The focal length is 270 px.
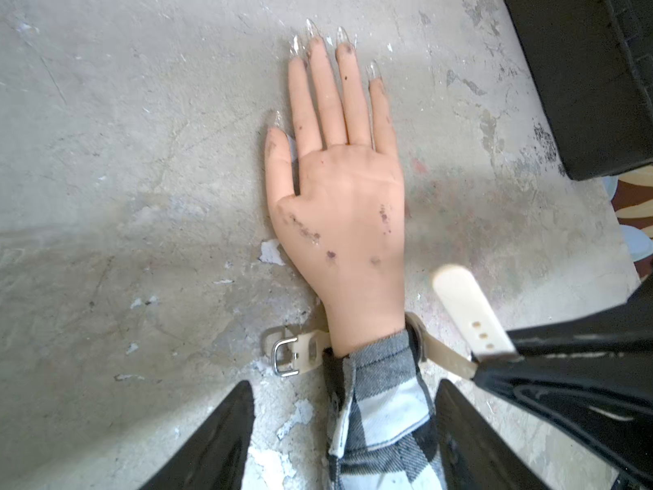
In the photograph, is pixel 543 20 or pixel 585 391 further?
pixel 543 20

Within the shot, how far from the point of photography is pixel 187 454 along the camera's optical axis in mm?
68

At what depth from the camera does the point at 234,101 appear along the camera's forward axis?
191 mm

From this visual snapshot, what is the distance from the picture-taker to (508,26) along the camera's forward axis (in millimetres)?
400

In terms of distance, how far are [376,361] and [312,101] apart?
0.181 m

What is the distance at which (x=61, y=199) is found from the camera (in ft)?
0.474

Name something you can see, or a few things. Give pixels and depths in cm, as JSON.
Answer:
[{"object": "checked sleeve", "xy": [382, 407], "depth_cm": 14.1}, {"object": "watch", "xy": [468, 309], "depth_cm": 8.9}, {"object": "buckle", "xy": [286, 352], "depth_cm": 17.1}, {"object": "table", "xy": [86, 213], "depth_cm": 14.7}]

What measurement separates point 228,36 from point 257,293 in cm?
17.1

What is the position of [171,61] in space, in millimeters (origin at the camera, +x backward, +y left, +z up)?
(-180, 97, 109)

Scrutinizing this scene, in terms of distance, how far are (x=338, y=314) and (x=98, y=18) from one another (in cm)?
21.3

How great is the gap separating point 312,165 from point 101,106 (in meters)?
0.118

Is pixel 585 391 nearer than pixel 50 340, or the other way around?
pixel 585 391

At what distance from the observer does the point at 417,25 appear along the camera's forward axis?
11.75 inches

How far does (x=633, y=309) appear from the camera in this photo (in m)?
0.086

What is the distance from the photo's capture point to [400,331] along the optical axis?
160 mm

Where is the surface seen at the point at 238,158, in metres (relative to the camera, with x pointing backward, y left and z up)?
(-0.184, 0.056, 0.053)

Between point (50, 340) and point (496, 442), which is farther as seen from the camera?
point (50, 340)

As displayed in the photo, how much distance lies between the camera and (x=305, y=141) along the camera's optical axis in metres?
0.185
